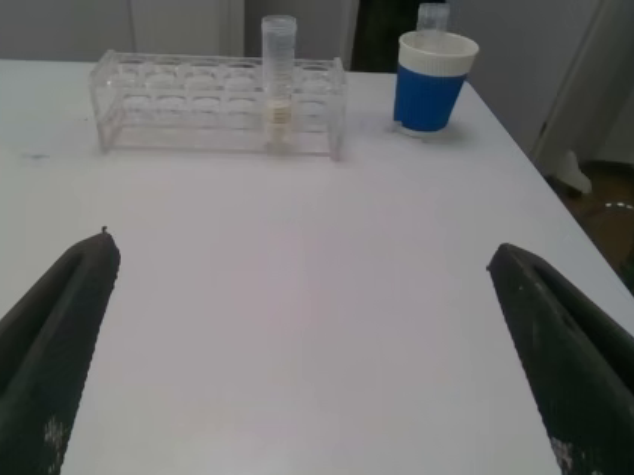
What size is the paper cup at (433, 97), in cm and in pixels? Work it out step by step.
Real size ≈ 9.6 cm
Opposite edges: (431, 132), (439, 35)
Size in the image = √((439 - 431)² + (132 - 35)²) = 97 px
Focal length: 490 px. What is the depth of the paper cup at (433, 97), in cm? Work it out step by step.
Depth = focal length · real size / size in the image = 490 · 9.6 / 97 = 48.5 cm
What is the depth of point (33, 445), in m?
0.079
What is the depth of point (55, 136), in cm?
50.6
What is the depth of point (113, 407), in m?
0.274
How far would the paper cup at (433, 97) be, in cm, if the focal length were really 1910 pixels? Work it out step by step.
Depth = focal length · real size / size in the image = 1910 · 9.6 / 97 = 189.0 cm
